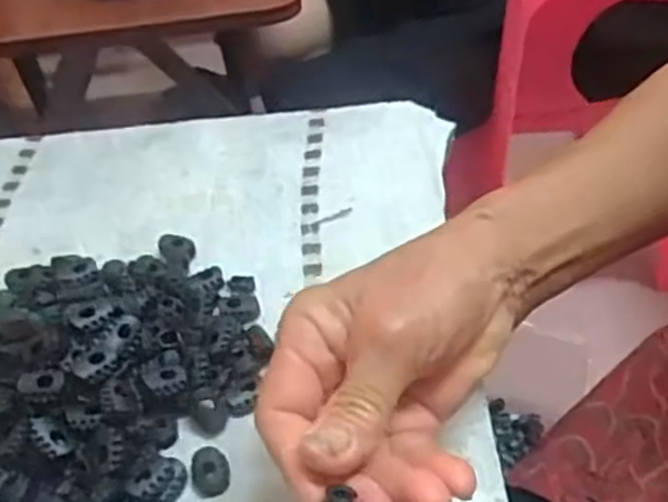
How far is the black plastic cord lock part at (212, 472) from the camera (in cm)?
36.7
